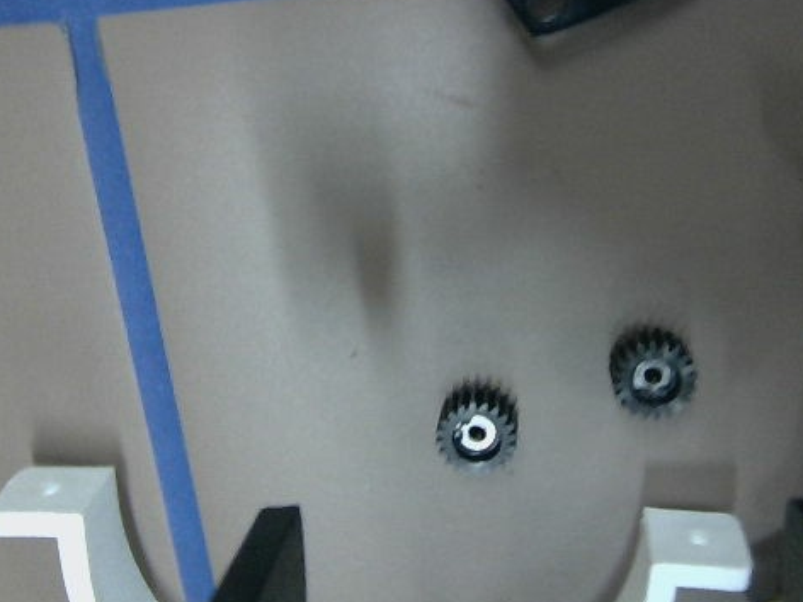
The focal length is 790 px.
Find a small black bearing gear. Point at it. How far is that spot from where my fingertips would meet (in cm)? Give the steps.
Where the fingertips would meet: at (538, 518), depth: about 16.0 cm
Small black bearing gear: at (652, 369), depth: about 20.9 cm
Forward = object depth - fingertip depth = 20.9 - 16.0 = 4.9 cm
Right of the fingertips: about 3.4 cm
Down from the fingertips: about -2.2 cm
Total distance = sqrt(forward^2 + right^2 + down^2) = sqrt(4.9^2 + 3.4^2 + (-2.2)^2) = 6.4 cm
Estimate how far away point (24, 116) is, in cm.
20.0
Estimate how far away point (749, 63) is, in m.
0.19
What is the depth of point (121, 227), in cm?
20.7
